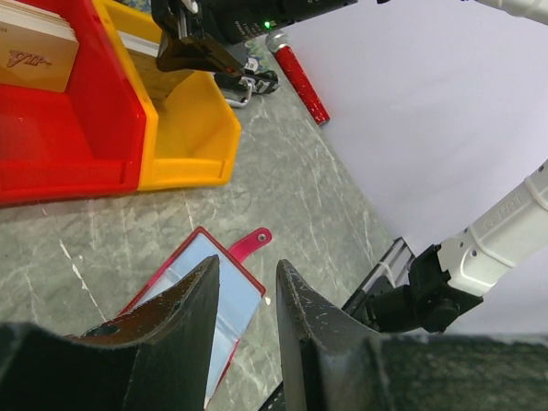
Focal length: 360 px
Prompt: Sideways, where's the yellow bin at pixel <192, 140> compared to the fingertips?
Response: Left by 79 millimetres

